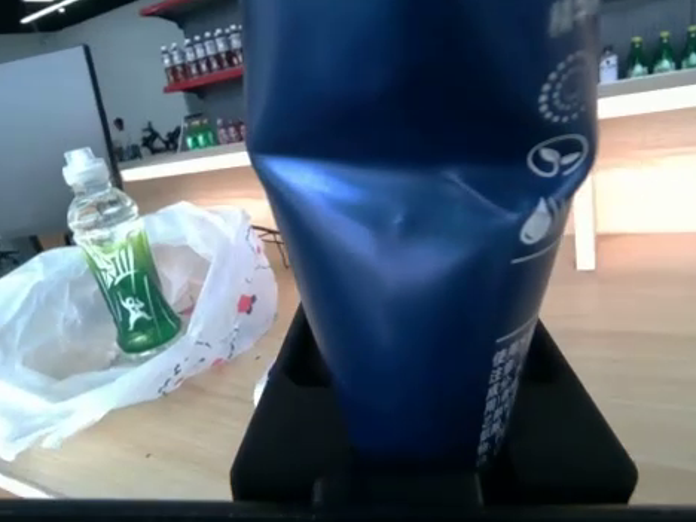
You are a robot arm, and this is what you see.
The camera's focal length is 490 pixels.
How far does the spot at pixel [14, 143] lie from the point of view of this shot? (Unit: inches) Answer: 33.3 in
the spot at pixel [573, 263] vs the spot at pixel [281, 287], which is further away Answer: the spot at pixel [281, 287]
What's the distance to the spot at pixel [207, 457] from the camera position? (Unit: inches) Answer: 15.7 in
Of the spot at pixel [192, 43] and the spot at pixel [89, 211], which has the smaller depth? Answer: the spot at pixel [89, 211]
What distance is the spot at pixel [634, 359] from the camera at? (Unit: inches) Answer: 14.9 in
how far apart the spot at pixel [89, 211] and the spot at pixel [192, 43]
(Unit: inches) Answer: 83.1 in
